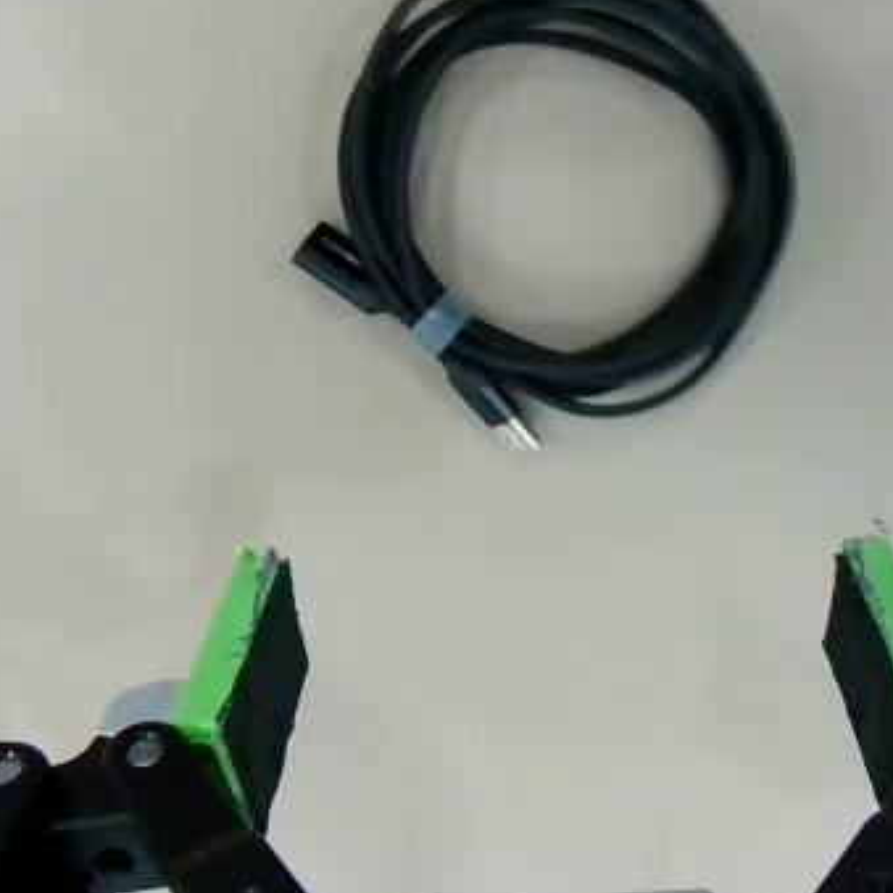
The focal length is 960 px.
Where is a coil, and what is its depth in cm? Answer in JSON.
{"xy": [565, 185], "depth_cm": 29.4}
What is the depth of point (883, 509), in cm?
31.4
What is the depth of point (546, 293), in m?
0.299
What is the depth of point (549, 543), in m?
0.312
